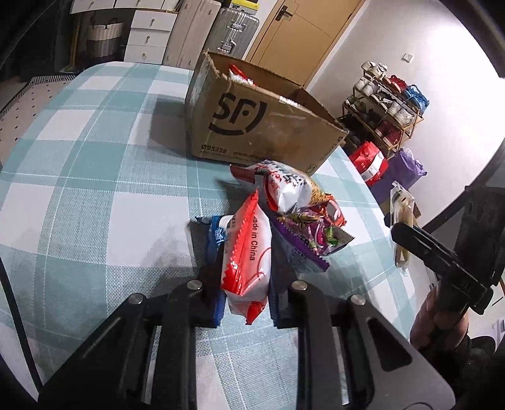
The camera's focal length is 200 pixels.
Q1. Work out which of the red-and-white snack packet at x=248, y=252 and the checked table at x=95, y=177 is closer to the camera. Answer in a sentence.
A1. Depth-wise, of the red-and-white snack packet at x=248, y=252 and the checked table at x=95, y=177, the nearer is the red-and-white snack packet.

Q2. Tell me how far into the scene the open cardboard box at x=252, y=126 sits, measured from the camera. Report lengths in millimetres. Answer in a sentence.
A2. From the lens, the open cardboard box at x=252, y=126 is about 206 mm away.

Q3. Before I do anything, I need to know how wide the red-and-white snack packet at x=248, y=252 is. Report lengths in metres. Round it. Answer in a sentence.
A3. The width across the red-and-white snack packet at x=248, y=252 works out to 0.02 m.

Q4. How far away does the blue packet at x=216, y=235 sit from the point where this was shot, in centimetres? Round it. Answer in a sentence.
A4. The estimated depth of the blue packet at x=216, y=235 from the camera is 15 cm.

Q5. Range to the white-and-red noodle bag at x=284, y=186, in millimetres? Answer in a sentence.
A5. The camera is separated from the white-and-red noodle bag at x=284, y=186 by 181 mm.

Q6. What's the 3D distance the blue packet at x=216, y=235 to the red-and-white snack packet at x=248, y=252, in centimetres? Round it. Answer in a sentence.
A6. The actual distance between the blue packet at x=216, y=235 and the red-and-white snack packet at x=248, y=252 is close to 7 cm.

